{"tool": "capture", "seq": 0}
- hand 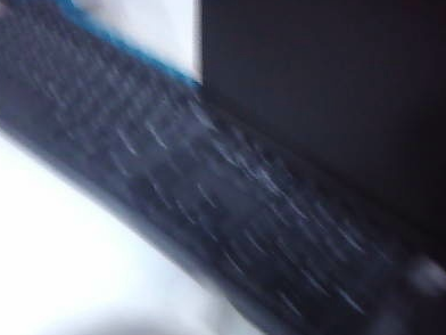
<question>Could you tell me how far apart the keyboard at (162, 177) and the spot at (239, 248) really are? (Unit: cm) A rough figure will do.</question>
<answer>7</answer>
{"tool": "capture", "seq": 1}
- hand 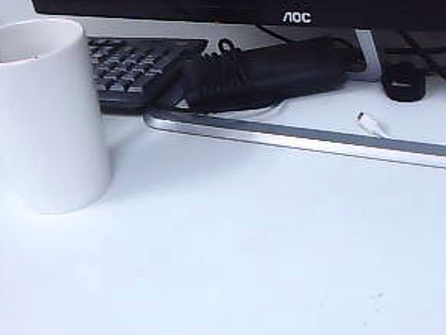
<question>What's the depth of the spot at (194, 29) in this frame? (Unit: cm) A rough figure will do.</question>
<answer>75</answer>
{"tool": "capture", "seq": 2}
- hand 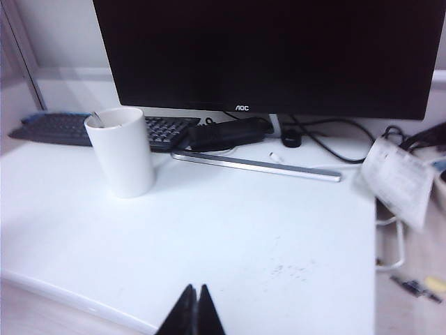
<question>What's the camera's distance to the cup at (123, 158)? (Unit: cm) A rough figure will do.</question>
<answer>46</answer>
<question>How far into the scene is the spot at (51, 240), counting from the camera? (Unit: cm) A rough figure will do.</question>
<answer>43</answer>
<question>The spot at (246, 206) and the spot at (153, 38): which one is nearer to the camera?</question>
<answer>spot at (246, 206)</answer>
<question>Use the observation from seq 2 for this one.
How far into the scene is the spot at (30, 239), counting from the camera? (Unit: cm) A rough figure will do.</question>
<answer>44</answer>
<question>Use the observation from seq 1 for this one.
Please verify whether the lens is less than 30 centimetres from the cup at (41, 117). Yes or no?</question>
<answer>no</answer>
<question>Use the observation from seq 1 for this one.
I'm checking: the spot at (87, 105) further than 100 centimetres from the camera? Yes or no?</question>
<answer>no</answer>
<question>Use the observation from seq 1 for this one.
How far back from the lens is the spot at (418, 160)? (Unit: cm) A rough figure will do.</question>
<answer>50</answer>
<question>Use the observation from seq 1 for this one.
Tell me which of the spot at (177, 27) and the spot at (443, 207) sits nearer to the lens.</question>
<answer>spot at (443, 207)</answer>
